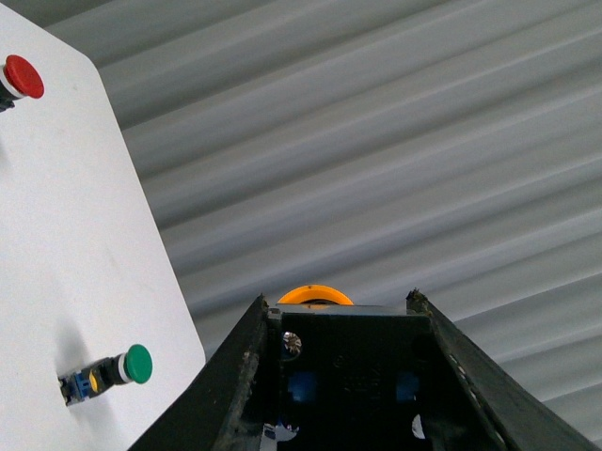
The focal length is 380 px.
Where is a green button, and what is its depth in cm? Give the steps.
Position in the image: (138, 362)
Edges: (138, 344), (138, 382)
Span in pixels = 382 - 344 = 38 px
Physical span ~ 3.6 cm
Depth = focal length * physical span / span in pixels = 380 * 3.6 / 38 = 36.0 cm
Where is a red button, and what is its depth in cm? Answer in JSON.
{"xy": [22, 75], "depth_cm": 32.4}
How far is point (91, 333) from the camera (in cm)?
42.3
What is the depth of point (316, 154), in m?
0.882
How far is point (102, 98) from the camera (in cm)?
78.9
